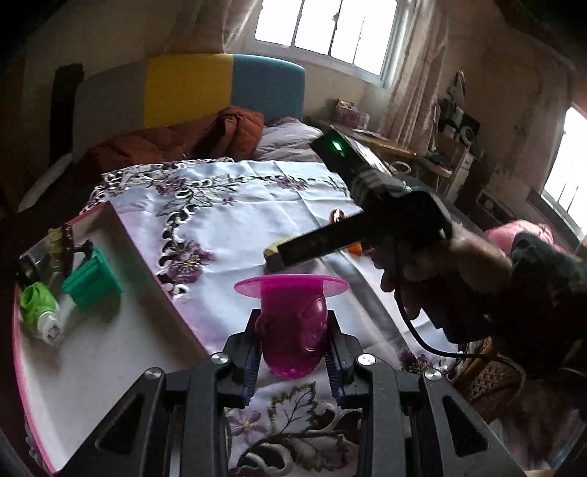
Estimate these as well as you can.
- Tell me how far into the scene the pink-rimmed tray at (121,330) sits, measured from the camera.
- About 16.0 centimeters.
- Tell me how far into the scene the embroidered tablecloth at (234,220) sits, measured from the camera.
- About 31.8 centimeters.
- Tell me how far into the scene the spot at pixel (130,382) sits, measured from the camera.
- About 13.0 centimeters.
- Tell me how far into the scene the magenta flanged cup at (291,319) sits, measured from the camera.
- About 9.5 centimeters.
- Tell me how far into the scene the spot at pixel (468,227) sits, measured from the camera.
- About 55.4 centimeters.
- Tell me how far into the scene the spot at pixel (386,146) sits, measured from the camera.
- About 104.0 centimeters.
